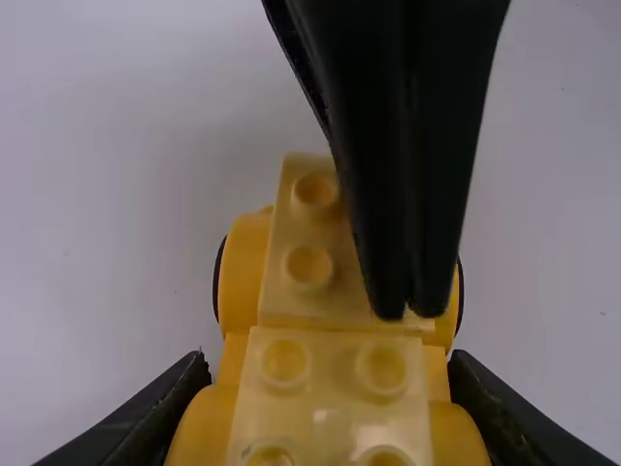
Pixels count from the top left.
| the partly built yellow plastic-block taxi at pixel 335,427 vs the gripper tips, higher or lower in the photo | lower |
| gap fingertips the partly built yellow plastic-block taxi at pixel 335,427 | 3.3 cm |
